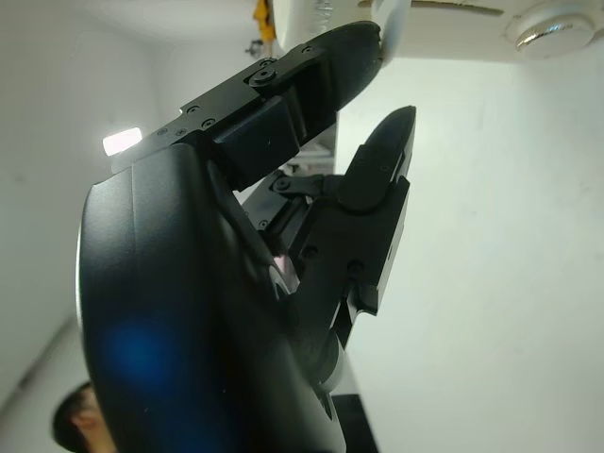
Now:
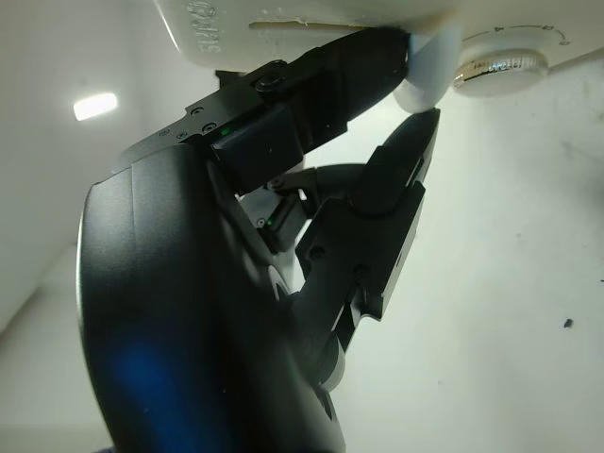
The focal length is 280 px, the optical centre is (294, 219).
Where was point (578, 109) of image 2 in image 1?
out of view
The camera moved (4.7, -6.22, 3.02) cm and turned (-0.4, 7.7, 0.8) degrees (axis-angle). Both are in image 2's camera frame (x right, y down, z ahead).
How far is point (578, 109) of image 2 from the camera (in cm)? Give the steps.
Match in image 1: out of view, so can't triangulate
Depth by eye ≈ 17.6 cm
